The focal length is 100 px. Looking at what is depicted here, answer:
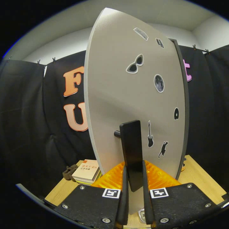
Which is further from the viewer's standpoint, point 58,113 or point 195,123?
point 58,113

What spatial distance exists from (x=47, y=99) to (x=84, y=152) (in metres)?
0.736

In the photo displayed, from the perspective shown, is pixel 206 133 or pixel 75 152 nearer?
pixel 206 133

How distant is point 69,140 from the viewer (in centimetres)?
96.0

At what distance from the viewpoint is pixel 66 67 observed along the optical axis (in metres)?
0.881

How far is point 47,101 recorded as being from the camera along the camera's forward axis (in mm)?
935

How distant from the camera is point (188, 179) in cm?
40.8

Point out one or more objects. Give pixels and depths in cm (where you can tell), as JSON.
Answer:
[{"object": "grey shoe cabinet door", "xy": [123, 89]}, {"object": "book", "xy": [86, 172], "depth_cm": 57.4}]

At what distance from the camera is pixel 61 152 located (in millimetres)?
964

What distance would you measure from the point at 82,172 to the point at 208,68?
1438 millimetres

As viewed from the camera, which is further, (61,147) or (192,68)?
(61,147)

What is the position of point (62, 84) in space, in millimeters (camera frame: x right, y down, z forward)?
(-531, -329, 904)

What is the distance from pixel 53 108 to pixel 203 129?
1.459 meters

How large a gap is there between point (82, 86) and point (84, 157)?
78.3 centimetres

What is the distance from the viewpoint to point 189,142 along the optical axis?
74.0 centimetres

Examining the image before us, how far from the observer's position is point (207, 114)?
65.3cm

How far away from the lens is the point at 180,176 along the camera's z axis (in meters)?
0.468

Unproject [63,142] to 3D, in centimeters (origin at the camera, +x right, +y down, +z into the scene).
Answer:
(-55.2, 32.1, 96.3)
